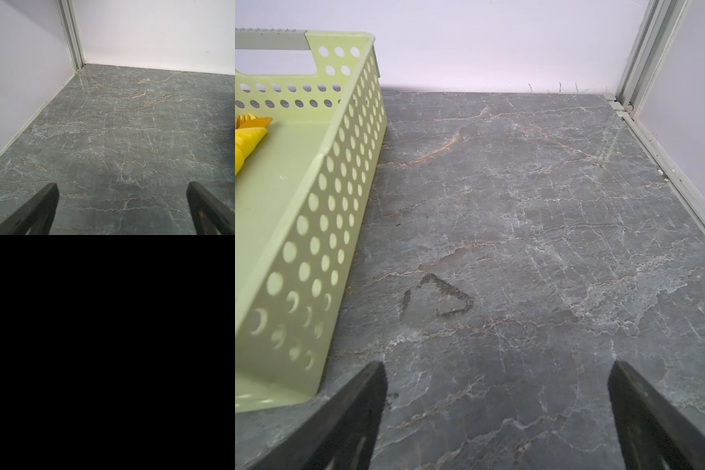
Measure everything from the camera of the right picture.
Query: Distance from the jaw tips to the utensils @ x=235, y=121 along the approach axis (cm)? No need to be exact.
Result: ~22cm
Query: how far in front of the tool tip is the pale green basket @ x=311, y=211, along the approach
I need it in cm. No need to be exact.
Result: ~6cm
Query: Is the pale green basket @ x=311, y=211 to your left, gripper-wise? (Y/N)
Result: Y
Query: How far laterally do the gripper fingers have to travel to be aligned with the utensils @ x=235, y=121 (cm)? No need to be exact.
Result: 26cm to the left
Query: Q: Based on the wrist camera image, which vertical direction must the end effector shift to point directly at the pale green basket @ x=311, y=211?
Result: Up
